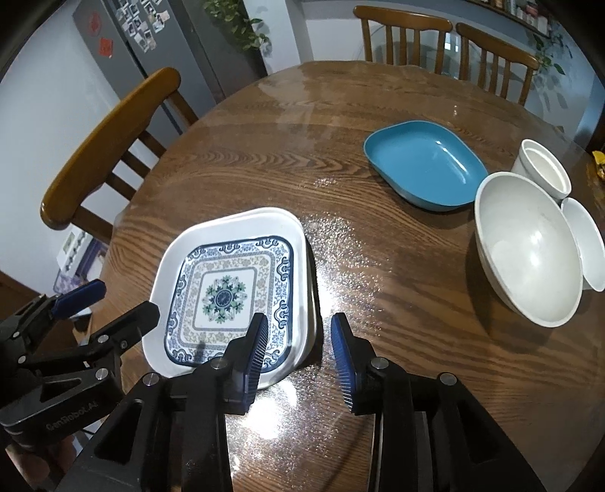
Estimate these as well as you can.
Tell me the distance from the viewpoint to the point at x=112, y=249.
A: 0.152 metres
B: 0.268 metres
B

the depth at the point at x=171, y=97?
A: 0.182 metres
B: 0.086 metres
C: 0.810 metres
D: 0.384 metres
D

Depth-wise, the point at x=362, y=400 or the point at x=321, y=146: which comes first?
A: the point at x=362, y=400
B: the point at x=321, y=146
A

Depth reading at the point at x=226, y=211?
A: 0.419 metres
B: 1.225 metres
C: 0.245 metres
D: 0.716 metres
C

Quick check: how far is the point at x=362, y=400 from the point at x=321, y=146?
A: 0.272 metres
B: 0.191 metres
A

The point at x=226, y=211 to the point at x=450, y=124, how far?
A: 0.341 metres
B: 0.074 metres
C: 0.159 metres
D: 0.731 metres
A

Quick check: how far is the point at x=112, y=249 from the point at x=171, y=97?
A: 0.205 metres
B: 0.110 metres
C: 0.382 metres
D: 0.710 metres
C

